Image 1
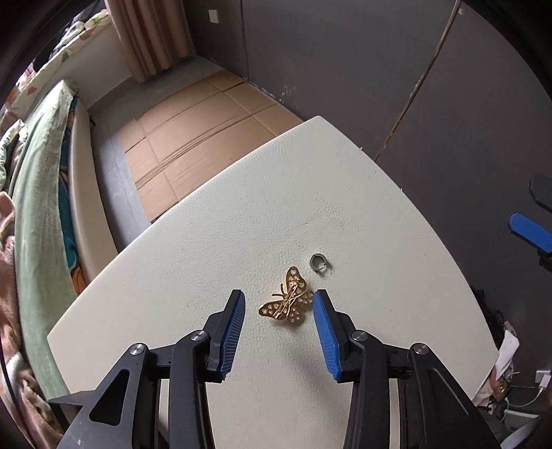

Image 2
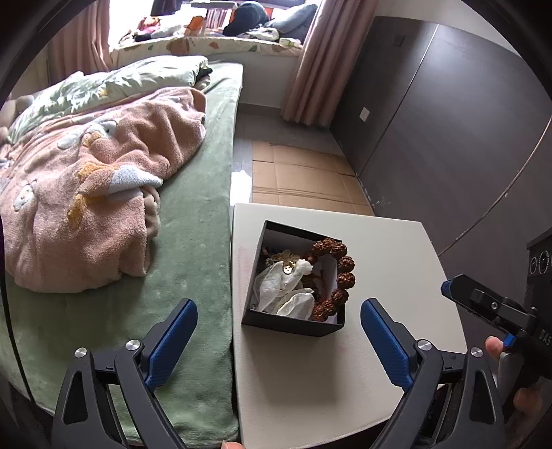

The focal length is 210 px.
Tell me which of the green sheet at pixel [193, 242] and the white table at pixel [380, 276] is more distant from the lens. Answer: The white table.
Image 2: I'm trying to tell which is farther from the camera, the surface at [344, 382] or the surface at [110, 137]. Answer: The surface at [110, 137].
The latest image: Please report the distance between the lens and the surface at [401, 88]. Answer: Around 30.8 inches.
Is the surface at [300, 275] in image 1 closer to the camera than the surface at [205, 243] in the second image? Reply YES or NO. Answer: YES.
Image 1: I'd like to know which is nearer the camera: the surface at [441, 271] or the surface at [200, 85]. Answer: The surface at [441, 271].
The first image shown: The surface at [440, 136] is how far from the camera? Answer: Around 13.3 inches.
